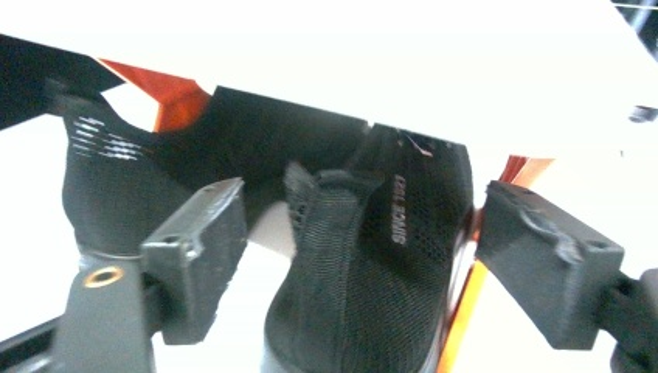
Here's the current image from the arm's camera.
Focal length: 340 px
> what is distance of point 294,135 to the camera
Use meters.
0.249
> what is distance of point 647,247 to the camera
Use meters.
0.256
> what is distance of point 117,258 to the camera
Use meters.
0.176
> what is distance of point 157,75 to the camera
Use meters.
0.236
